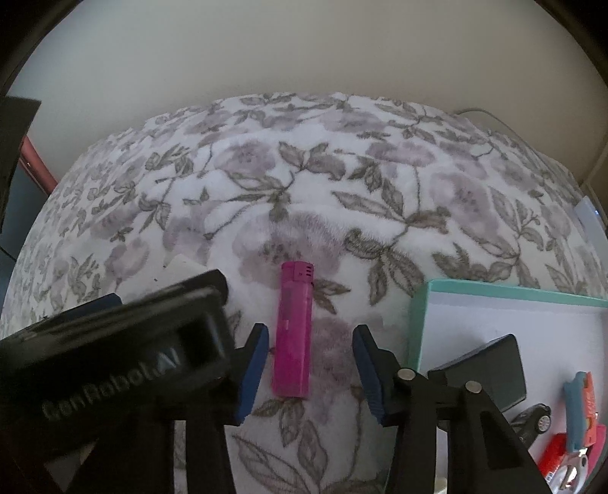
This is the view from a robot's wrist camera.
> Drag the teal-rimmed tray at 418,319 horizontally toward the nearest side edge of the frame. Which of its sides is at the front, left or right?
right
> If a printed copy of the photo were rotated by 180 degrees twice, where would the black box at 490,371 be, right or left?
right
